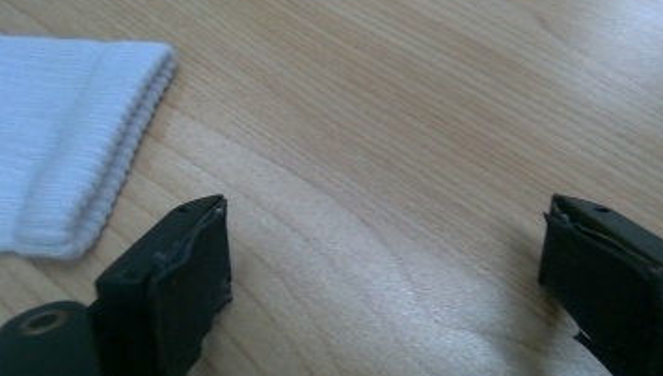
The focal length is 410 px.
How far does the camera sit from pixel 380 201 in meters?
0.112

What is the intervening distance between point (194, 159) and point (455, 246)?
0.256ft

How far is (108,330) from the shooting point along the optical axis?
0.203 ft

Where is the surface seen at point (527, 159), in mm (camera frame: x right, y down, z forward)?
(57, -8, 116)

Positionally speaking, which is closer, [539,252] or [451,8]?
[539,252]

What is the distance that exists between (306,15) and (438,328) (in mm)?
112

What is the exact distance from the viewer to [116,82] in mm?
122

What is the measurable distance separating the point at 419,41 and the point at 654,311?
0.106 m

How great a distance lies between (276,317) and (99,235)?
0.177 ft

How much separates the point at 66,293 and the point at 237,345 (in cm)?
4.7

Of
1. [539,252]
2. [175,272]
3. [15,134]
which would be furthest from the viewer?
[15,134]

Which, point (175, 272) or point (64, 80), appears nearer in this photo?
point (175, 272)

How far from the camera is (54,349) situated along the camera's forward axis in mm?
54

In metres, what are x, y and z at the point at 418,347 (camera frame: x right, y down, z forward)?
(0.021, 0.038, 0.095)

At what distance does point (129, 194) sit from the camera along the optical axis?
0.383 ft

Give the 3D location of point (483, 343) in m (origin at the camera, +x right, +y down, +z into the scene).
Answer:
(0.036, 0.037, 0.094)

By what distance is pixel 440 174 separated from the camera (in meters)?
0.115

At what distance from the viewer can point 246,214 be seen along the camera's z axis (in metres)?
0.112

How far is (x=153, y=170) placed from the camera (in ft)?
0.393

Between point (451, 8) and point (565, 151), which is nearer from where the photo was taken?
point (565, 151)

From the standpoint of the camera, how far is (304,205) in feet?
0.368

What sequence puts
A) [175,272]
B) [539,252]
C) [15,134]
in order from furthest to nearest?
1. [15,134]
2. [539,252]
3. [175,272]

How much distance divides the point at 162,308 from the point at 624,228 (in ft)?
0.259
